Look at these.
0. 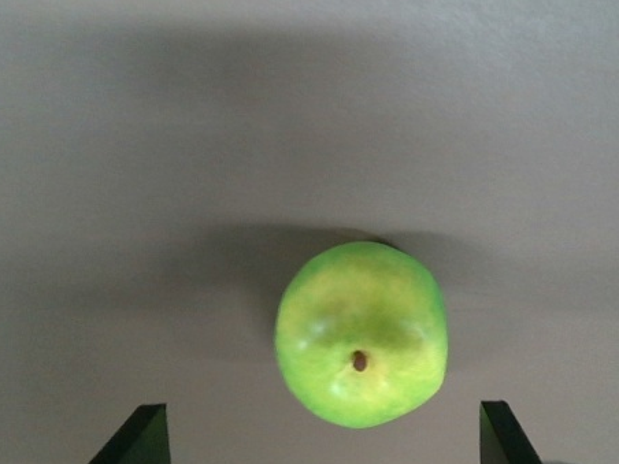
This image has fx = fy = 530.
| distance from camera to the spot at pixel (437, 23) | 22.6cm |
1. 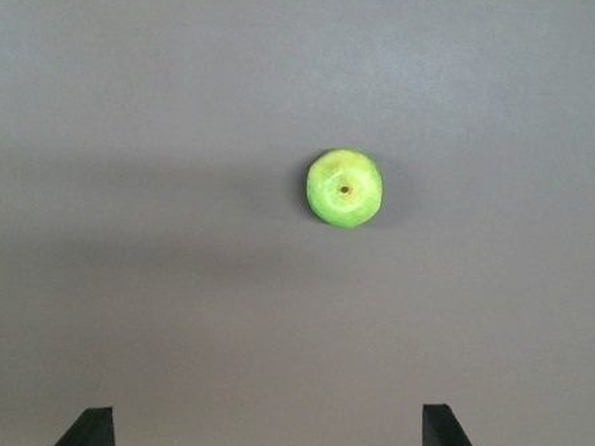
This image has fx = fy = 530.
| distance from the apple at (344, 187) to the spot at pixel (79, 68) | 30.8cm |
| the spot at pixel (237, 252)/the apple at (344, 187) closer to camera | The apple at (344, 187) |
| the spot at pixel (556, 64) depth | 54.2cm |
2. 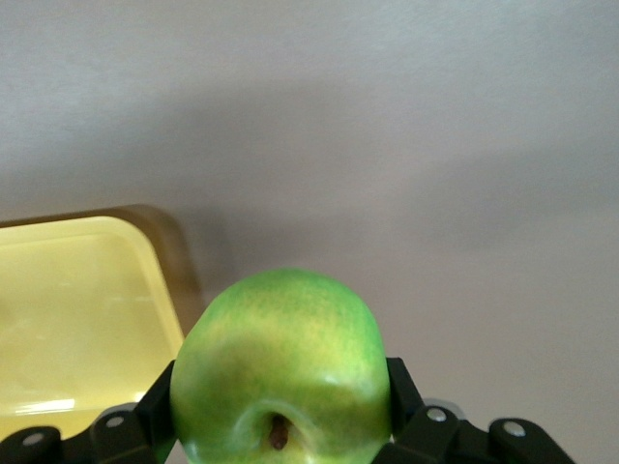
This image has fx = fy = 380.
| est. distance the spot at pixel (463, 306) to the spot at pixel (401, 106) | 19.9cm |
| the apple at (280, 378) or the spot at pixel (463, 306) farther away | The spot at pixel (463, 306) |
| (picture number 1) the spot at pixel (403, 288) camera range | 59.6cm |
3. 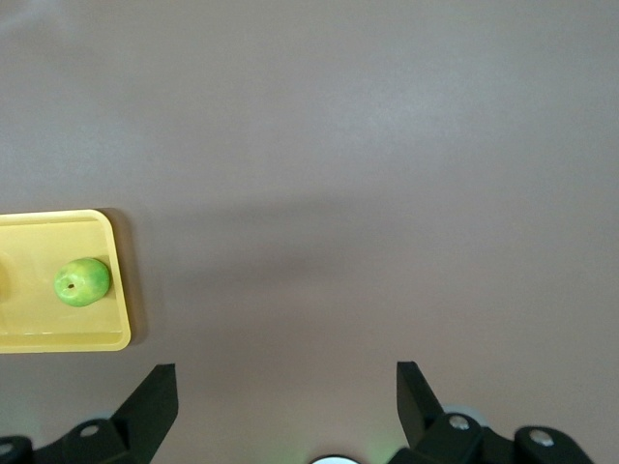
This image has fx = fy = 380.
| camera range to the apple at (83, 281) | 61.1cm |
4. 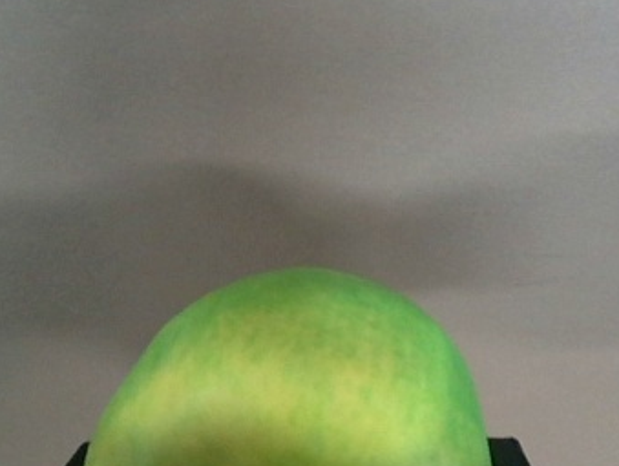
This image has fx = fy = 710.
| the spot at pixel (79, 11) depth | 20.2cm |
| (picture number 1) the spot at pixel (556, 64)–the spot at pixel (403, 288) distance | 28.9cm |
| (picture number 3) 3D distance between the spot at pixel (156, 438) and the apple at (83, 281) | 58.1cm |
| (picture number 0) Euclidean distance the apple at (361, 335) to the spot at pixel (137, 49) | 16.1cm |
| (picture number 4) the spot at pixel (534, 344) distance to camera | 25.1cm |
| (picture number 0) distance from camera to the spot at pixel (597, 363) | 27.8cm |
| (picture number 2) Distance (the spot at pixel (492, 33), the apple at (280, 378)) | 27.9cm |
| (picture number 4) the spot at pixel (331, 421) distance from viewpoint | 11.1cm |
